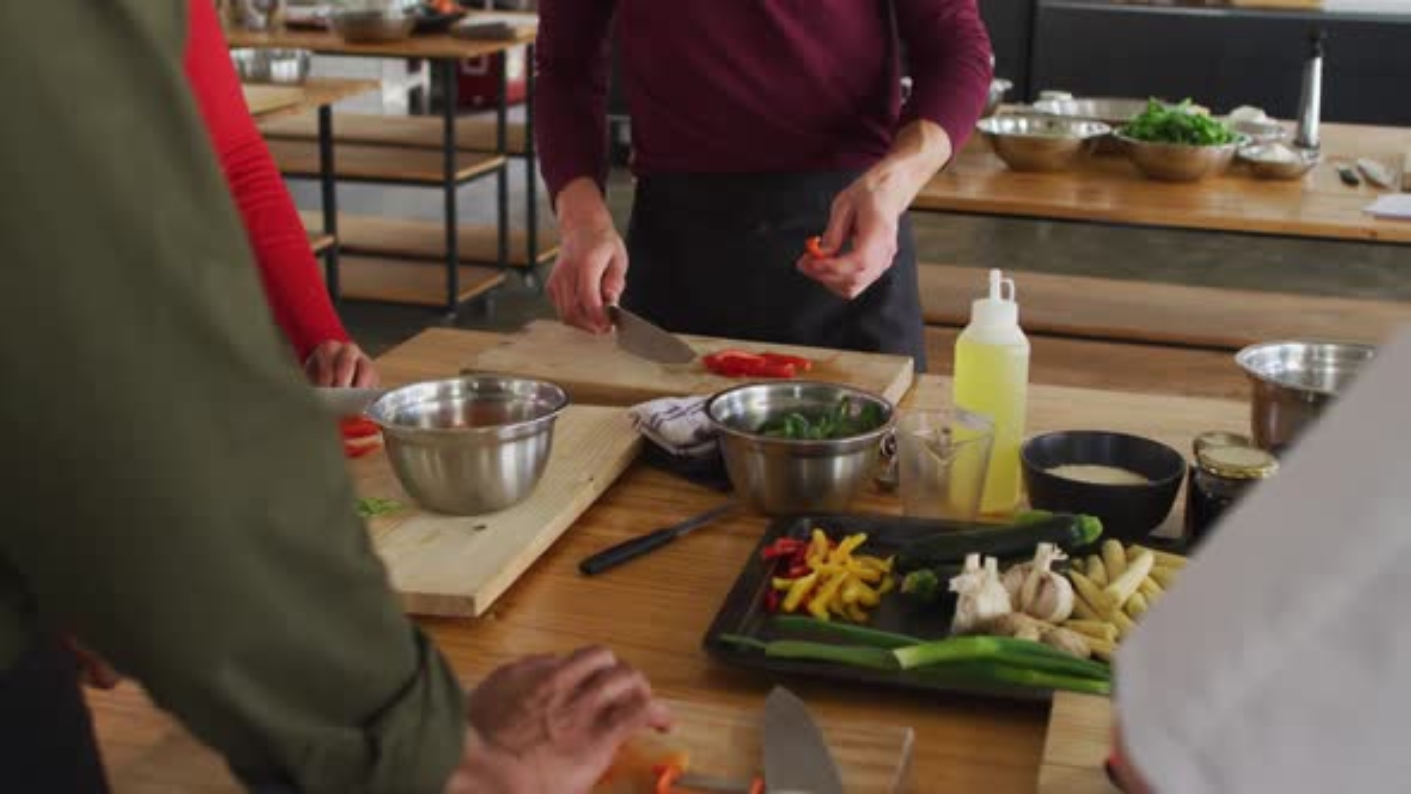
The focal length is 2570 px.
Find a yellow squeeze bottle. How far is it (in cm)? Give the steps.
Pixel: (996, 386)
Opposite edges: (991, 271), (1000, 515)
Apparent size = sqrt((1000 - 991)**2 + (515 - 271)**2) = 244 px
Physical size ~ 24.6 cm
Distance from the camera = focal length * physical size / apparent size = 2570 * 24.6 / 244 = 259.1 cm
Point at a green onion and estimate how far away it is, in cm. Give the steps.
Pixel: (1000, 656)
Opposite edges: (895, 649), (1110, 670)
Apparent size = sqrt((1110 - 895)**2 + (670 - 649)**2) = 216 px
Physical size ~ 18.4 cm
Distance from the camera = focal length * physical size / apparent size = 2570 * 18.4 / 216 = 218.9 cm
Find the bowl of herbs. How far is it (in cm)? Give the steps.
Pixel: (799, 443)
Opposite edges: (721, 441), (881, 443)
Apparent size = sqrt((881 - 721)**2 + (443 - 441)**2) = 160 px
Physical size ~ 15.9 cm
Distance from the camera = focal length * physical size / apparent size = 2570 * 15.9 / 160 = 255.4 cm
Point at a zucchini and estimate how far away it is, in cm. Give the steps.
Pixel: (1000, 539)
Opposite edges: (898, 556), (1101, 524)
Apparent size = sqrt((1101 - 898)**2 + (556 - 524)**2) = 206 px
Physical size ~ 19.0 cm
Distance from the camera = focal length * physical size / apparent size = 2570 * 19.0 / 206 = 237.0 cm
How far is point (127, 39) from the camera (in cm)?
164.4
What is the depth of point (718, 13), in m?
3.201
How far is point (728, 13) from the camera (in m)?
3.199
